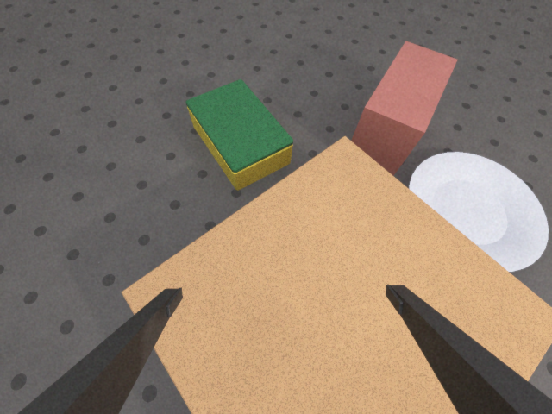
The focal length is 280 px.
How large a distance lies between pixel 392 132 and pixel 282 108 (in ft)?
0.51

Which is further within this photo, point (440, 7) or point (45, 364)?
point (440, 7)

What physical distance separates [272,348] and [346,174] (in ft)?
0.50

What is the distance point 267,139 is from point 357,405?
23.3 cm

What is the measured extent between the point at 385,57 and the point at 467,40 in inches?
6.00

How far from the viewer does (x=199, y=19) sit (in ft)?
1.49

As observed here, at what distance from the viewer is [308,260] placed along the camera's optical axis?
0.686ft

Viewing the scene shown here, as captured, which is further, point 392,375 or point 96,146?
point 96,146

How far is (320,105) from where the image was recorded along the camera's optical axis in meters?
0.37

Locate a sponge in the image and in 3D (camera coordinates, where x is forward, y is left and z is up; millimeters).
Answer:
(240, 133), at (292, 38, 77)

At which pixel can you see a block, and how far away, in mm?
[403, 105], 264 mm

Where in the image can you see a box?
[324, 303]

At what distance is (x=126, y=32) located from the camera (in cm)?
43.1

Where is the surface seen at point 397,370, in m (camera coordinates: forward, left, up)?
(0.178, -0.077, -0.104)

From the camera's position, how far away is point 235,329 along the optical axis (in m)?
0.19

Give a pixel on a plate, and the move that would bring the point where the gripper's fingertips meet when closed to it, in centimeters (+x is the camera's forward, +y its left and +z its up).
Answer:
[485, 205], offset (18.2, -22.5, 3.8)

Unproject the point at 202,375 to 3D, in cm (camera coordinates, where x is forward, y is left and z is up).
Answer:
(17.3, 4.6, -10.5)

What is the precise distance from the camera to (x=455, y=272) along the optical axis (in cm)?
20.8

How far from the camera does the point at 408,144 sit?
0.877 feet

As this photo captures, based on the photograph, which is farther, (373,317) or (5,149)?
(5,149)

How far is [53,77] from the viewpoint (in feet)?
1.25
